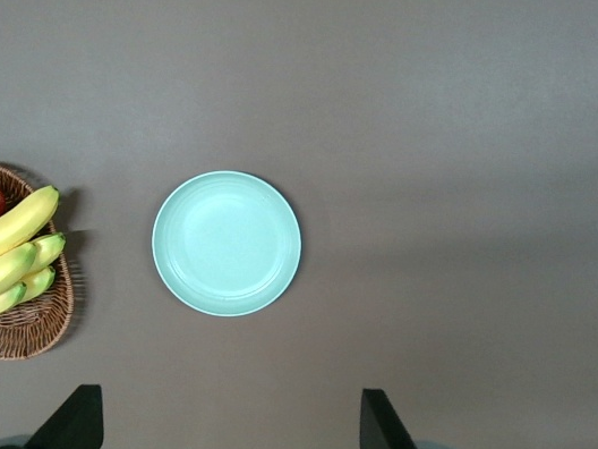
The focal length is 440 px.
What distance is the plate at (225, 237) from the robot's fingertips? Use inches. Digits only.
17.7
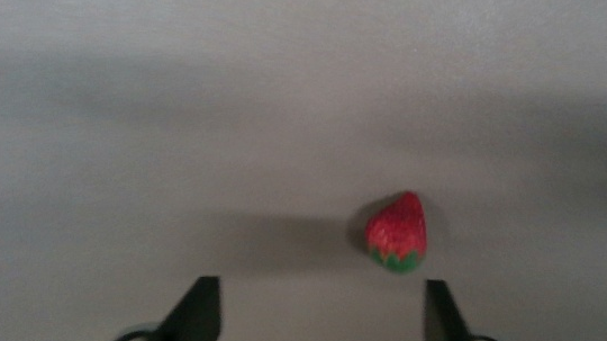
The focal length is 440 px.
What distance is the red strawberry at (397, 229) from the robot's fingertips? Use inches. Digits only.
2.3
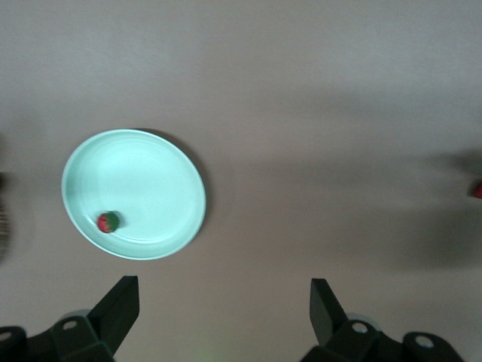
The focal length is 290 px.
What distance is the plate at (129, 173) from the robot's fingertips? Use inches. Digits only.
12.2
